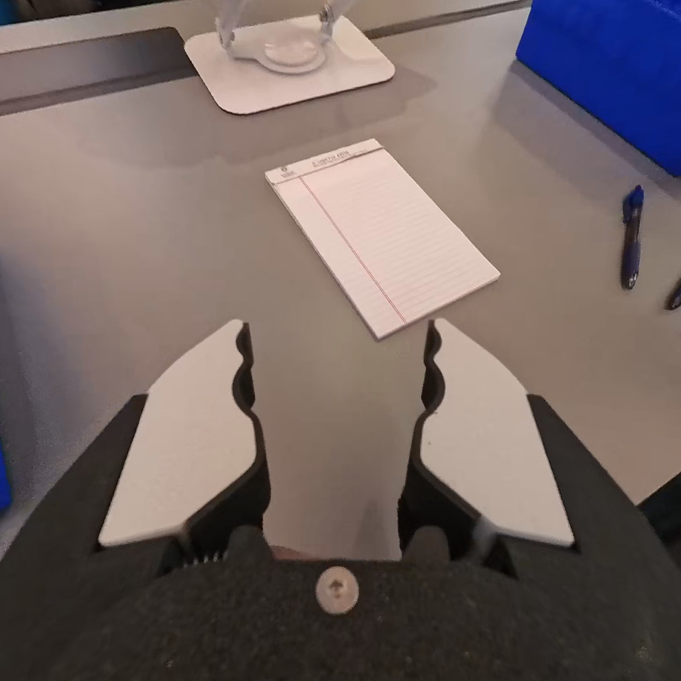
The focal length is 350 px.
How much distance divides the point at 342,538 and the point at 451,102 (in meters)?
0.476

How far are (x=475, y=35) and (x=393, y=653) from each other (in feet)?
2.231

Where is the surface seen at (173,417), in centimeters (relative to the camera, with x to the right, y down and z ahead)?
(-3.9, 1.8, 8.2)

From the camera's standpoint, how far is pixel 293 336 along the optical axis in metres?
0.270

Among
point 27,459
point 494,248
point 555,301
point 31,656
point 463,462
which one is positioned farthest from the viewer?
point 494,248

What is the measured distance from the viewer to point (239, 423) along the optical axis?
0.265 ft

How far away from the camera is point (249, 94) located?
1.310 feet

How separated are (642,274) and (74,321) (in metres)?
0.481

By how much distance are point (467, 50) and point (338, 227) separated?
1.229 ft

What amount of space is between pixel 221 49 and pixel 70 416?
455 millimetres

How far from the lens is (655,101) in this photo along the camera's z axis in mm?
367

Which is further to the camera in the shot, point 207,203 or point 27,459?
point 207,203

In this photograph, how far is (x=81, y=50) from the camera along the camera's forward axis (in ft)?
1.387

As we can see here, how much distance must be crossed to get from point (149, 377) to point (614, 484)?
10.33 inches

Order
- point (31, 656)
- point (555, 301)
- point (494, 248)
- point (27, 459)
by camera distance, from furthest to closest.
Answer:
1. point (494, 248)
2. point (555, 301)
3. point (27, 459)
4. point (31, 656)

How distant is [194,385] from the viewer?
0.092 meters

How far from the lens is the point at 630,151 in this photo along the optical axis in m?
0.402

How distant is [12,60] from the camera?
405 mm

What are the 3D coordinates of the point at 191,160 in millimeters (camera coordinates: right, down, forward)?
(-149, -178, 351)

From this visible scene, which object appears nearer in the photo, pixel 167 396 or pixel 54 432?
pixel 167 396

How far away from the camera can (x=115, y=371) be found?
249mm

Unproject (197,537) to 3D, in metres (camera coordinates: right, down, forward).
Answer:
(-0.026, 0.035, 0.062)
